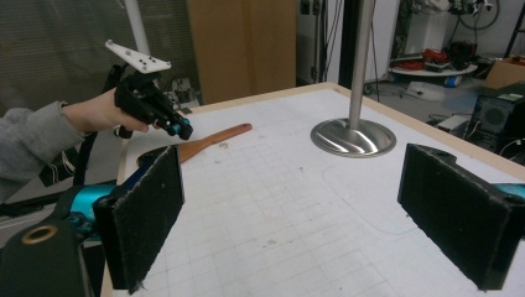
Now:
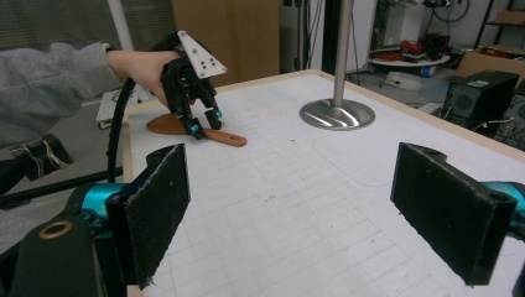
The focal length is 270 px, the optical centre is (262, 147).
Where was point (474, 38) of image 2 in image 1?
[505, 47]
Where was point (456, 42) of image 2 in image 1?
[484, 51]
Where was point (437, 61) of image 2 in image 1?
[463, 70]
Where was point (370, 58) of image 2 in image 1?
[391, 67]
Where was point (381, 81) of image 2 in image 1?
[402, 91]
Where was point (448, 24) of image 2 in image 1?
[476, 31]
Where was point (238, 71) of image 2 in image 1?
[253, 80]
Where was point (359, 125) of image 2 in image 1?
[378, 152]
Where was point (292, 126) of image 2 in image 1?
[302, 151]
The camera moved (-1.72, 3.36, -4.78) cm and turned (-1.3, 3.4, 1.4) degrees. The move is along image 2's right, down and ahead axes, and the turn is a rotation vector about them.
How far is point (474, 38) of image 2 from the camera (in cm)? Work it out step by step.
In image 1: (505, 47)
Lens distortion: small
With the camera's turn undone = (505, 47) rotated by (1.3, -3.4, -1.4) degrees = (477, 40)
Disparity in x = 477 - 474 = 3 px, too small to triangulate
Depth ≈ 303.2 cm
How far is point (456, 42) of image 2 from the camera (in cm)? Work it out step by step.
In image 1: (484, 51)
Lens distortion: small
With the camera's turn undone = (484, 51) rotated by (1.3, -3.4, -1.4) degrees = (458, 44)
Disparity in x = 458 - 456 = 2 px, too small to triangulate
Depth ≈ 318.8 cm
